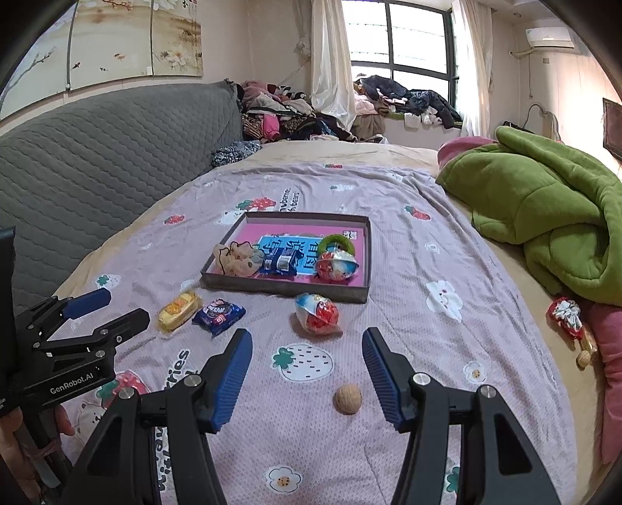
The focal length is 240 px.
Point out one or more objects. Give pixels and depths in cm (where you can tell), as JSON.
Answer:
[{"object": "walnut", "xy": [348, 398], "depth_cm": 22.8}, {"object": "dark blue cookie pack", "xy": [218, 311], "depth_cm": 34.5}, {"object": "pink floor", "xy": [360, 241], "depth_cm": 49.2}, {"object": "yellow snack pack", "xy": [179, 311], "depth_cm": 34.5}, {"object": "green blanket", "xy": [544, 218]}]

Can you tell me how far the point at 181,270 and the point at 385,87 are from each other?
311.6 cm

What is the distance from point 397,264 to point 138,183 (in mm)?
986

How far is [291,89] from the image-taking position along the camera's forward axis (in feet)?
6.767

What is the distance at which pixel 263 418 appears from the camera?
22.3 centimetres

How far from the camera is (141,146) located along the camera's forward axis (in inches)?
28.50

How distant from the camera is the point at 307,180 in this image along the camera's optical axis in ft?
2.569

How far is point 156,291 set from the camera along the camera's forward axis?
404 millimetres

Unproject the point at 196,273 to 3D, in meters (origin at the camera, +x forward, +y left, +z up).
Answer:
(0.446, 0.228, -0.003)

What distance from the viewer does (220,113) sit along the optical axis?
4.112 ft

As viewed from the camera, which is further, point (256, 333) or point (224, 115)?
point (224, 115)

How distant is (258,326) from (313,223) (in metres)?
0.294

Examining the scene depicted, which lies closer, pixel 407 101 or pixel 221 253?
pixel 221 253

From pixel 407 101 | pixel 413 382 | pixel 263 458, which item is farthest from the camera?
pixel 407 101

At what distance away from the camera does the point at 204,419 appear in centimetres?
6.0

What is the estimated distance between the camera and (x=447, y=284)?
0.378 meters

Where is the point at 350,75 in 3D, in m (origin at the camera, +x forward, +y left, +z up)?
(1.822, -0.431, 2.040)

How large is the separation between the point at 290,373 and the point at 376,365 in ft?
0.674
